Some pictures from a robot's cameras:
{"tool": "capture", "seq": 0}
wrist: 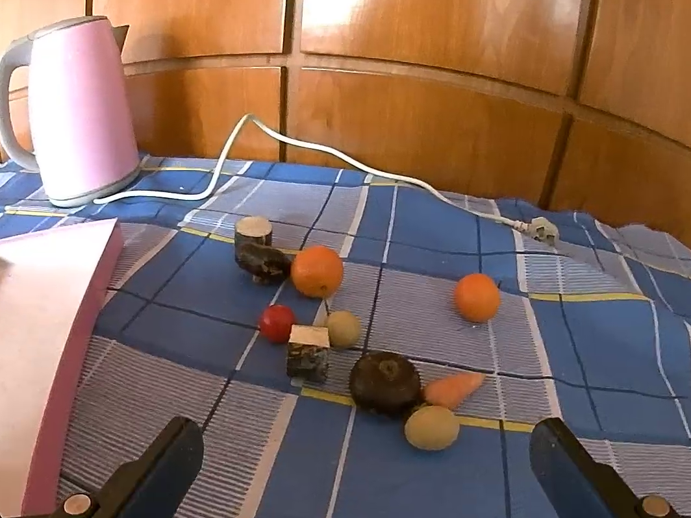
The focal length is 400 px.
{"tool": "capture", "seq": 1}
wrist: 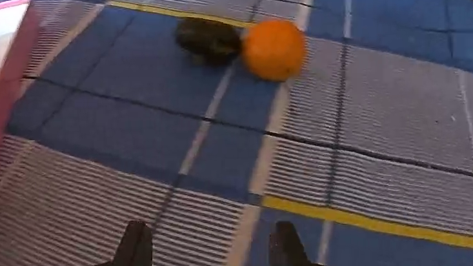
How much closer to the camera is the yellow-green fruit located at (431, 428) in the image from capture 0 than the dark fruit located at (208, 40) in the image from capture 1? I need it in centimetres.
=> 4.6 cm
